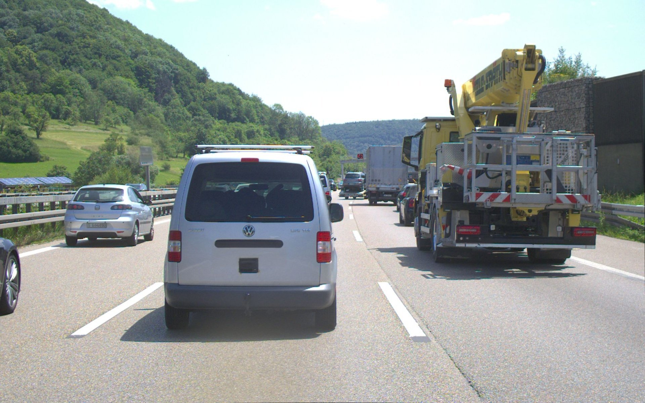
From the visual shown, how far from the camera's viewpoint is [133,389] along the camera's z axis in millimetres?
8484

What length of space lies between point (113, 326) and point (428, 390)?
15.3ft

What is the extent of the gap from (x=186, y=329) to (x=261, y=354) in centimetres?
125

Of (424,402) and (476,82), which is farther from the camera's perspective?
(476,82)

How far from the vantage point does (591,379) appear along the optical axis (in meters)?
8.92

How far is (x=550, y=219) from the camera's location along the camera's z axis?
19.9 m

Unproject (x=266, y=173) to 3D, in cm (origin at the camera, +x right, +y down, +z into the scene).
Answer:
(-61, -27, 1295)

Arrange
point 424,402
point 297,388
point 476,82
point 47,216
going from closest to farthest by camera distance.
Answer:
point 424,402
point 297,388
point 476,82
point 47,216

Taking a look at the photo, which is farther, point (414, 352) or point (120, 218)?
point (120, 218)

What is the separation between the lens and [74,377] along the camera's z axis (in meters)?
8.95

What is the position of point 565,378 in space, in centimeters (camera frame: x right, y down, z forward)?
(191, 140, 898)

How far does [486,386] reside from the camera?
28.3ft

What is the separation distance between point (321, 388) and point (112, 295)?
7.27 metres

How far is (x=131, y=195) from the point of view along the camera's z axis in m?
26.3

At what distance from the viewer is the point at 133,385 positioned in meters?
8.66

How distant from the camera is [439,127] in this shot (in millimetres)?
25073

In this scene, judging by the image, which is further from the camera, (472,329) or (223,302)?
(472,329)

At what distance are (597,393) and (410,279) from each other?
31.8 feet

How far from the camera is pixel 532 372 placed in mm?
9266

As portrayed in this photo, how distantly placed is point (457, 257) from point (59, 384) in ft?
42.3

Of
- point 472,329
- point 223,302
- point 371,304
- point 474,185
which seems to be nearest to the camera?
point 223,302

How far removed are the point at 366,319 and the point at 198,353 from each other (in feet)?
10.0

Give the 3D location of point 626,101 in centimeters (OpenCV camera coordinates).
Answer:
(1285, -400, 4834)
